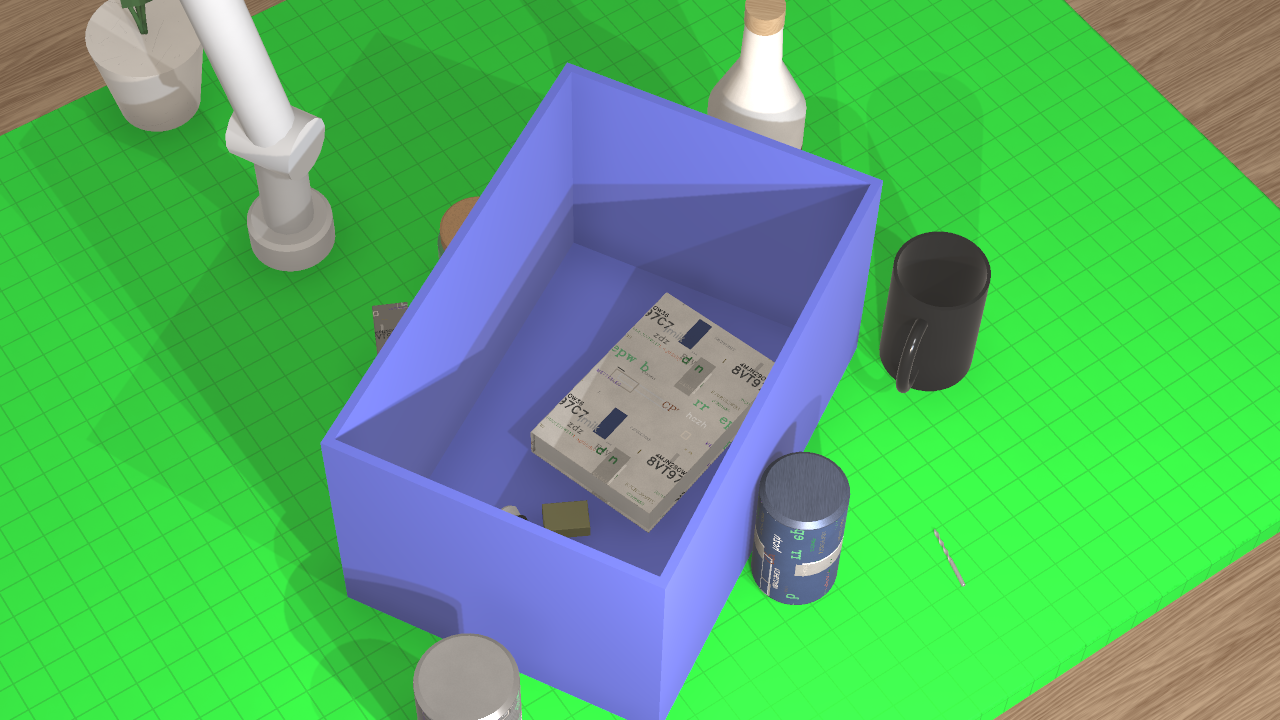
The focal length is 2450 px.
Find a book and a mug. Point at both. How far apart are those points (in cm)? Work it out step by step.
Book: pixel (653, 412), depth ≈ 191.1 cm
Mug: pixel (930, 332), depth ≈ 189.7 cm
Offset in the image plane ≈ 22.4 cm
Depth offset = 191.1 − 189.7 = 1.4 cm
Total distance = √(offset in the image plane² + depth offset²) = √(22.4² + 1.4²) = 22.4 cm
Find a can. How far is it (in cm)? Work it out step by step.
Pixel: (799, 527)
Edge pixels: (755, 522), (843, 533)
Size in pixels = √((843 − 755)² + (533 − 522)²) = 89 px
Real size ≈ 6.4 cm
Distance from the camera = focal length × real size / size in pixels = 2450 × 6.4 / 89 = 176.2 cm
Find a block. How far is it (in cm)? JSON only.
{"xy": [567, 518], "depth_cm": 187.5}
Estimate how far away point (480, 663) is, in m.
1.701
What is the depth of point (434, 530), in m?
1.697
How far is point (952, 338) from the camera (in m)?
1.905
